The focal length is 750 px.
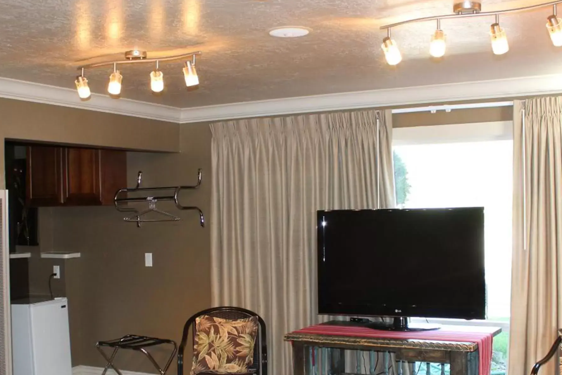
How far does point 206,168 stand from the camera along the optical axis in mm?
6058

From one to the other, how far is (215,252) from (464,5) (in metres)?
3.21

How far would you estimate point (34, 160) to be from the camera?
615cm

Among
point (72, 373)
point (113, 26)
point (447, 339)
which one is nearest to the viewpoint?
point (113, 26)

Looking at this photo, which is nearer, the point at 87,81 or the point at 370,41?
the point at 370,41

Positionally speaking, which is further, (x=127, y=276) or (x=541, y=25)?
(x=127, y=276)

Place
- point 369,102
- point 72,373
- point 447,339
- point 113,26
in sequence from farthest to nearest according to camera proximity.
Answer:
point 72,373, point 369,102, point 447,339, point 113,26

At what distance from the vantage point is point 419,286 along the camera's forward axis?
194 inches

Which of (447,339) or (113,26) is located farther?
(447,339)

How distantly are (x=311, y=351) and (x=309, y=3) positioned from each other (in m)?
2.60

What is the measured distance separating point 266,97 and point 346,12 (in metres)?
2.34

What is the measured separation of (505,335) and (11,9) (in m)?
3.78

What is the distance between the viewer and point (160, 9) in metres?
3.10

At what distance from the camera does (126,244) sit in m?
6.42

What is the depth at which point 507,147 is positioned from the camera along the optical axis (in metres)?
5.20

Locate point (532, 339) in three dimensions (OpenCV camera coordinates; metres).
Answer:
(1.60, 0.97, 4.85)

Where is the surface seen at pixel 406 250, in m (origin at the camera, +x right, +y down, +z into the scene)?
(0.82, 0.41, 4.99)

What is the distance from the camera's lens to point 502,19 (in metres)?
3.45

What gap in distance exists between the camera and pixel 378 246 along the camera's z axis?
16.6 ft

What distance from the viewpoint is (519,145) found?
4984 millimetres

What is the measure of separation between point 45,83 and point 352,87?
79.8 inches

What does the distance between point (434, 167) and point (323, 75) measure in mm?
1221

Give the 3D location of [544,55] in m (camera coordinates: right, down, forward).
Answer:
(1.45, -0.73, 4.29)
